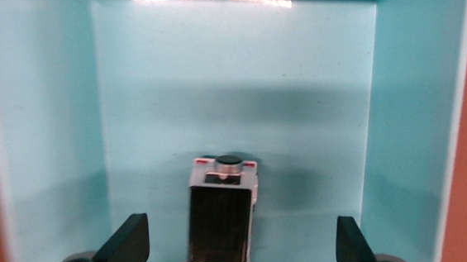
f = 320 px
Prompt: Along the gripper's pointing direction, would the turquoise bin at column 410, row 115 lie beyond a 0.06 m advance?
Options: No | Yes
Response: No

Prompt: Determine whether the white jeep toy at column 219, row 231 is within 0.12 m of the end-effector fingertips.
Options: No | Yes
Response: Yes

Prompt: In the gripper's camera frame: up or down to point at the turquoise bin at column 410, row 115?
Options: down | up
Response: up

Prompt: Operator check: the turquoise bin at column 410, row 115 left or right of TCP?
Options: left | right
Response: right

